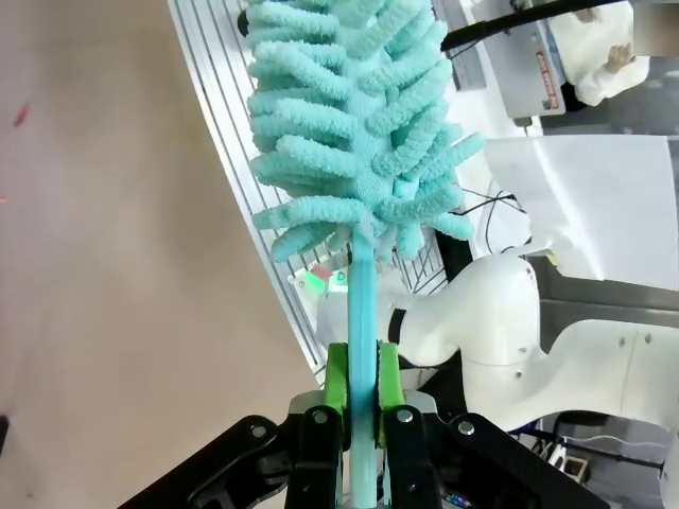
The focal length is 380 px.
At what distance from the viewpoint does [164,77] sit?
0.409 meters

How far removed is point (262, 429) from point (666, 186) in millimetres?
690

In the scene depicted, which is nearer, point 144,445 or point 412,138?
point 412,138

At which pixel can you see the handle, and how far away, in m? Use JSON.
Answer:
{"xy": [362, 309], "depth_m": 0.133}

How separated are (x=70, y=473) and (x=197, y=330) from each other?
24.6 cm

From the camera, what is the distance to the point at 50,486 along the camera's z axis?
0.966 ft

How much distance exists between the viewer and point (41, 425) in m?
0.303

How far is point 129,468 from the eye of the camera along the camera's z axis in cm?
36.8

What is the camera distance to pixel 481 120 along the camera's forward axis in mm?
902

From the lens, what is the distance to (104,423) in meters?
0.355

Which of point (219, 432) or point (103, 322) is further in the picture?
point (219, 432)

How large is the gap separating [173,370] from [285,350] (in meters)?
0.165

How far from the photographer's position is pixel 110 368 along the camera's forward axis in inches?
14.49

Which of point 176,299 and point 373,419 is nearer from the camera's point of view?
point 373,419

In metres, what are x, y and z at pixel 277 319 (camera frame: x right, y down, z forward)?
(-0.097, 0.063, 0.523)

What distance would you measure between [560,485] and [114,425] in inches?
17.74

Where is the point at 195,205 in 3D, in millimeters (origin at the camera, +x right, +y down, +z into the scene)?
(-188, -86, 445)

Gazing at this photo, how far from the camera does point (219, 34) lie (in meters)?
0.449
